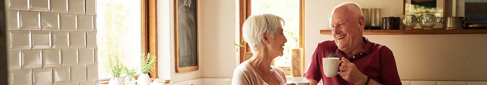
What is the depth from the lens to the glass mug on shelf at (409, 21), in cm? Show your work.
Edges: (400, 22), (418, 22)
Physical size across the line of sight ≈ 13.7 cm
Size in pixels = 418 - 400 = 18 px
Focal length ≈ 380 px
Distance from the camera = focal length × physical size / size in pixels = 380 × 13.7 / 18 = 289.2 cm
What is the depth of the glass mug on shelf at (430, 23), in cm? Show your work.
Edges: (418, 21), (439, 22)
Physical size across the line of sight ≈ 15.7 cm
Size in pixels = √((439 - 418)² + (22 - 21)²) = 21 px
Distance from the camera = focal length × physical size / size in pixels = 380 × 15.7 / 21 = 284.1 cm
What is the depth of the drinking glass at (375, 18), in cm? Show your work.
Edges: (375, 8), (375, 29)
Physical size across the line of sight ≈ 17.0 cm
Size in pixels = 29 - 8 = 21 px
Distance from the camera = focal length × physical size / size in pixels = 380 × 17.0 / 21 = 307.6 cm
